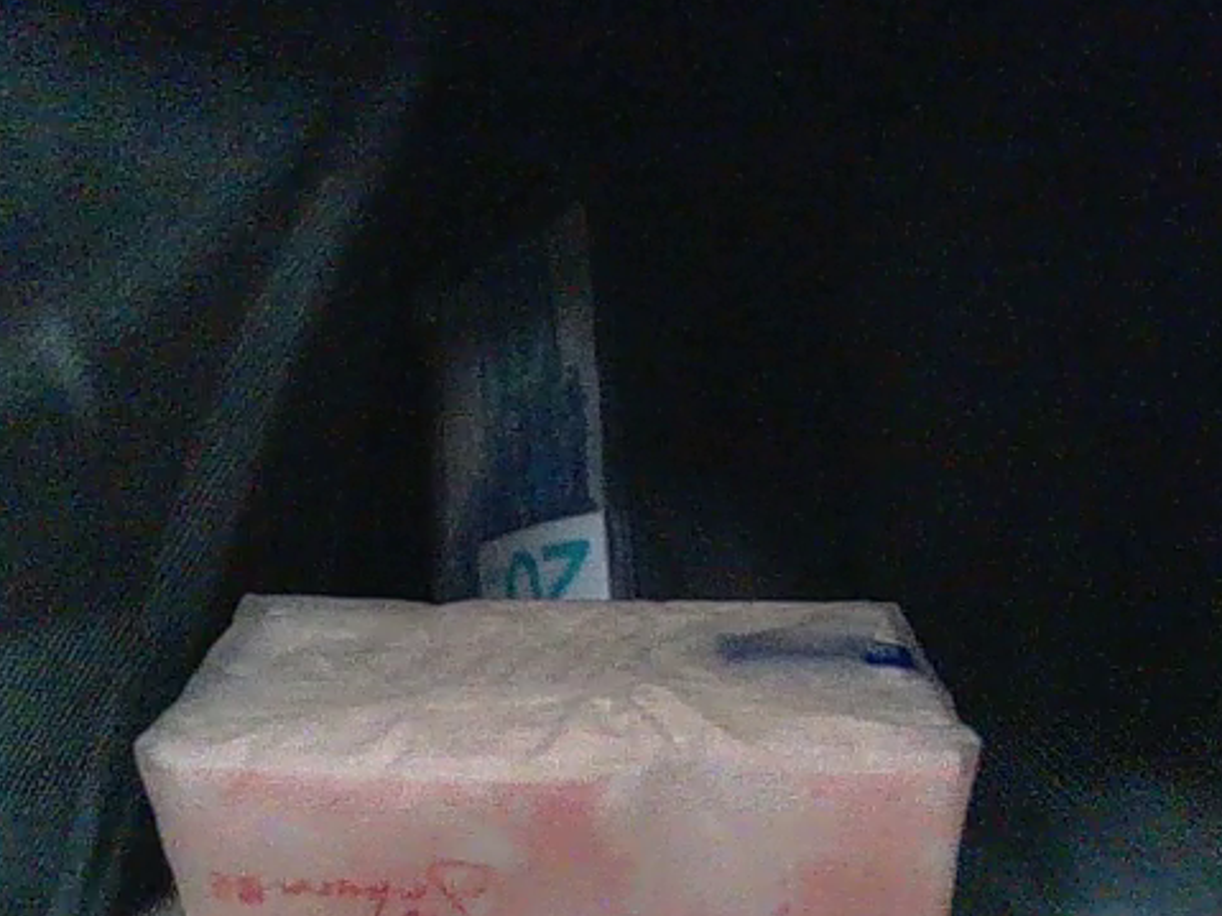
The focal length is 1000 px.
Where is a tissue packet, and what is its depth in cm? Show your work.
Pixel: (567, 891)
Edges: (185, 899), (948, 908)
Apparent size = √((948 - 185)² + (908 - 899)²) = 763 px
True size ≈ 4.9 cm
Distance from the camera = focal length · true size / apparent size = 1000 · 4.9 / 763 = 6.4 cm
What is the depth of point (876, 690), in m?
0.065
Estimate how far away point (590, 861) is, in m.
0.061
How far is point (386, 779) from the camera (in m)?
0.060
